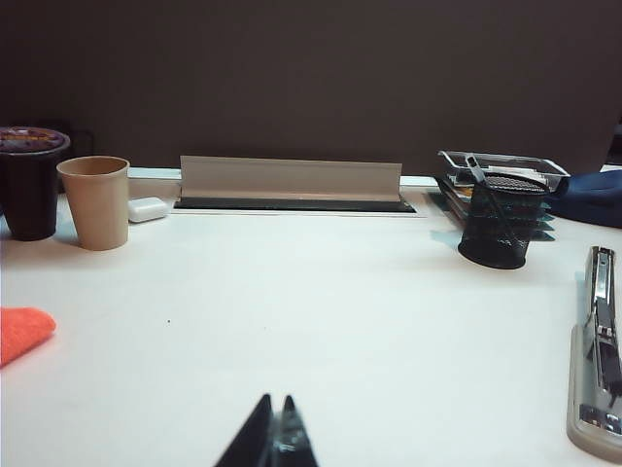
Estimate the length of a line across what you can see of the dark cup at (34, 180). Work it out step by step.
Physical span: about 12.9 cm
Edge pixels: (34, 128), (34, 239)
Apparent span = 239 - 128 = 111 px
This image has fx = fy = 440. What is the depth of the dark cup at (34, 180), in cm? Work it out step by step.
Distance from the camera = focal length * physical span / apparent span = 440 * 12.9 / 111 = 51.1 cm
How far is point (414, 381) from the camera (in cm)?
35.3
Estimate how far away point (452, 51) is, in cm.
71.9
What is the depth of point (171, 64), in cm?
66.9
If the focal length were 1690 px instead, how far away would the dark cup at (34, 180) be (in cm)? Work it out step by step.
Distance from the camera = focal length * physical span / apparent span = 1690 * 12.9 / 111 = 196.4 cm
